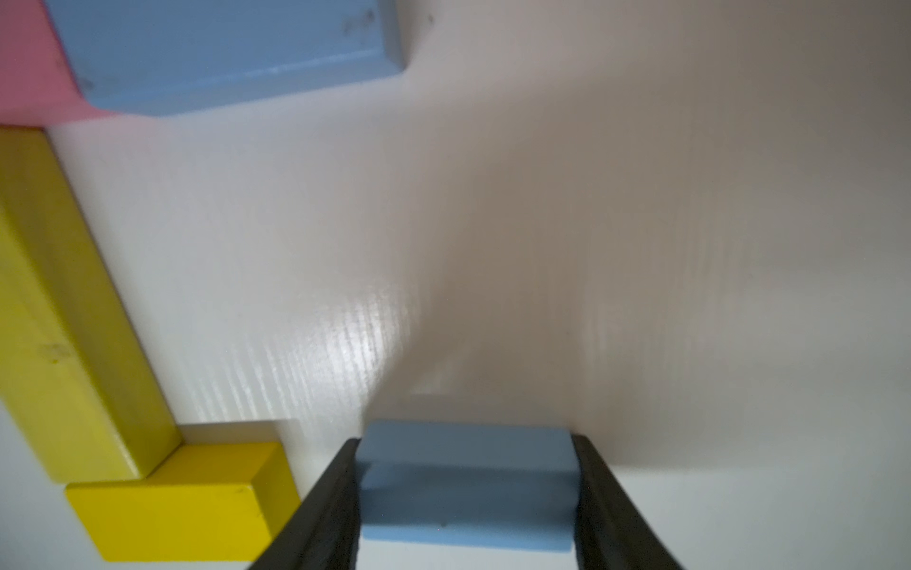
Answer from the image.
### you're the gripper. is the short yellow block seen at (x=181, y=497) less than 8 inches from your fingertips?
Yes.

